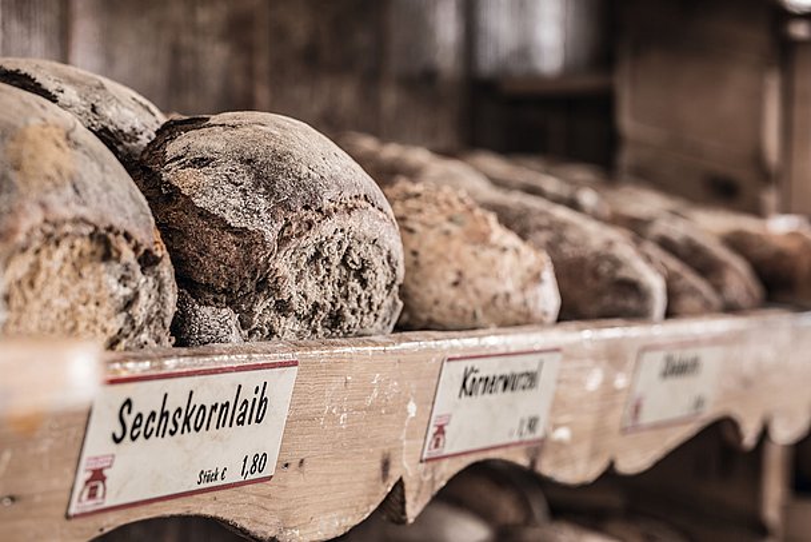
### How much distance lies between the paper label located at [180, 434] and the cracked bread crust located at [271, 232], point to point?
about 116 mm

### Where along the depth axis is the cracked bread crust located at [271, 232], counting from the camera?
about 833 mm

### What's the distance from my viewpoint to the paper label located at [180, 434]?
about 775 mm

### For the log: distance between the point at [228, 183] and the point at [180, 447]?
about 136 mm

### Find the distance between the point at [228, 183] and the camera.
about 830 mm

